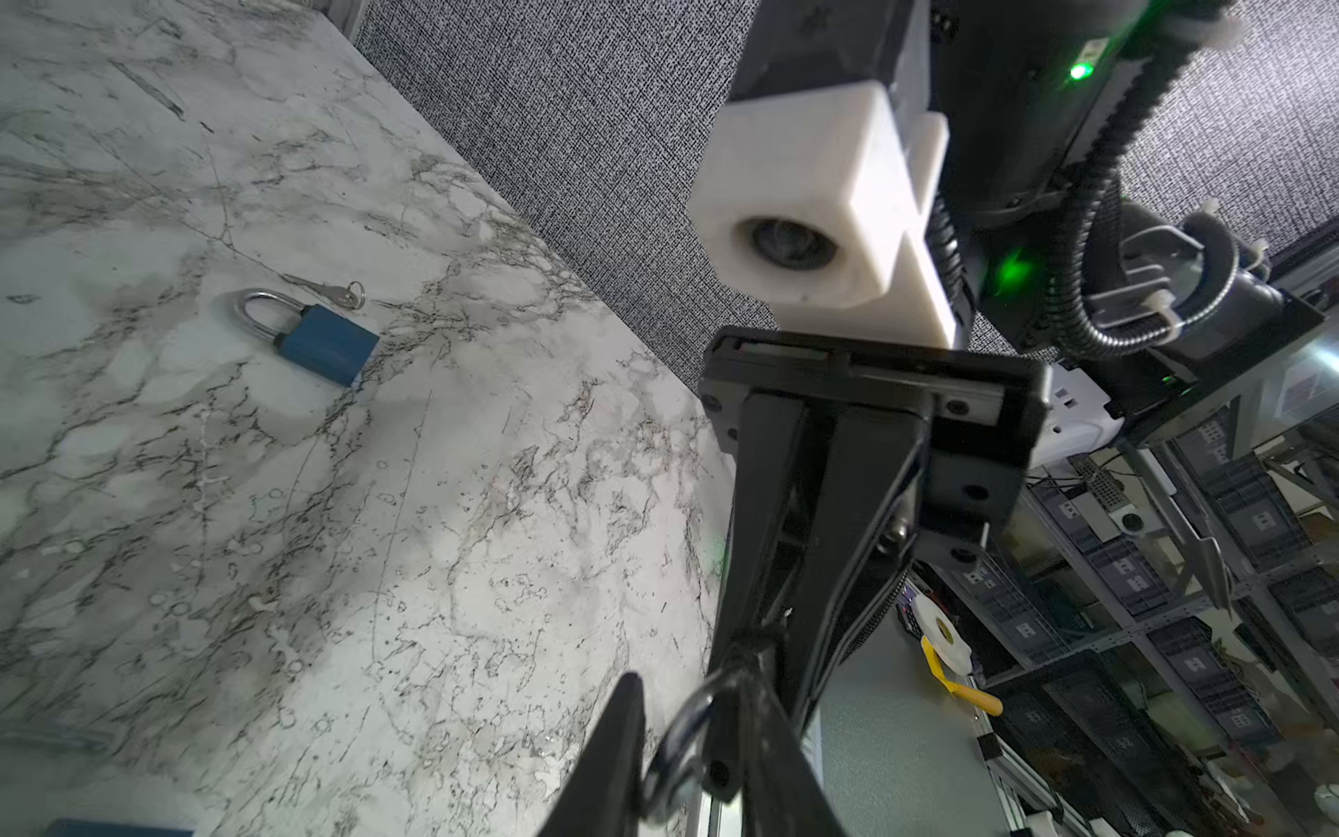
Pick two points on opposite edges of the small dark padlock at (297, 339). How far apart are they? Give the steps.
Actual size ≈ 3.8 cm
Edge pixels: (288, 359), (314, 305)
Size in the image = √((314 − 288)² + (359 − 305)²) = 60 px
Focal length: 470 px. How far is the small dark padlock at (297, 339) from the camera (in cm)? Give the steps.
Depth = focal length × actual size / size in the image = 470 × 3.8 / 60 = 29.8 cm
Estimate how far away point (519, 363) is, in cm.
43.1
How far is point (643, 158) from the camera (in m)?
0.61
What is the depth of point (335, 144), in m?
0.42
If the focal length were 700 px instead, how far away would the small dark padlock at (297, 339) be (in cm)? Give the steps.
Depth = focal length × actual size / size in the image = 700 × 3.8 / 60 = 44.3 cm
